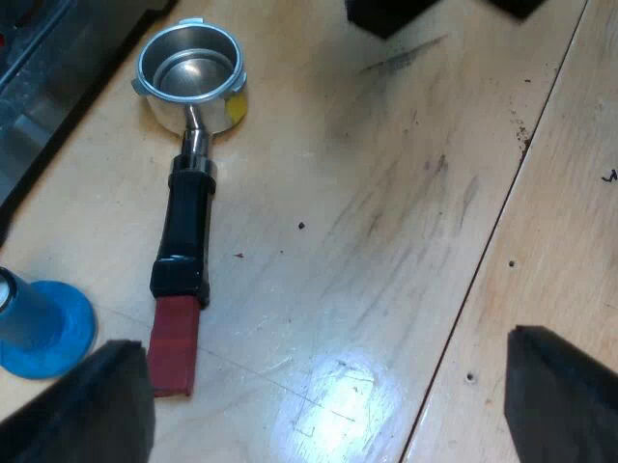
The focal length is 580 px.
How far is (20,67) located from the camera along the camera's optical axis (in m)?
0.303

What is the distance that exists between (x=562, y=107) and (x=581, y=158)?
1.51 inches

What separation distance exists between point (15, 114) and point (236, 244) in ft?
0.424

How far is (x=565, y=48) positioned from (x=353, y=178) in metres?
0.178

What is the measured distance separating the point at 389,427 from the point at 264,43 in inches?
9.93

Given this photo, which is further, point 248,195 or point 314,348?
point 248,195

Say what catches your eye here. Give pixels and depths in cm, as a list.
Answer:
- counter [386, 242]: 33.7 cm
- metal holder [186, 208]: 31.2 cm
- espresso machine [39, 76]: 30.6 cm
- blue tamper [42, 328]: 27.2 cm

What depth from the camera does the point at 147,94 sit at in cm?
32.3

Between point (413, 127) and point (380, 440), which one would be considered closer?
point (380, 440)

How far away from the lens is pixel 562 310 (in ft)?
1.067

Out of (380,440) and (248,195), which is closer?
(380,440)

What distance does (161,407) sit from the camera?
29.6cm

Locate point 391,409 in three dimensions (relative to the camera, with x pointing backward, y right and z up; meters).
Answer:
(-0.302, 0.038, -0.084)

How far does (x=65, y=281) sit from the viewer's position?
1.044 ft

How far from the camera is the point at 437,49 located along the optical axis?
392 mm

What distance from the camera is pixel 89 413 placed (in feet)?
0.300

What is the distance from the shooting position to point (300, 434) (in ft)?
0.967

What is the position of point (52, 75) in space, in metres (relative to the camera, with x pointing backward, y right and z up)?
(-0.311, -0.139, 0.090)
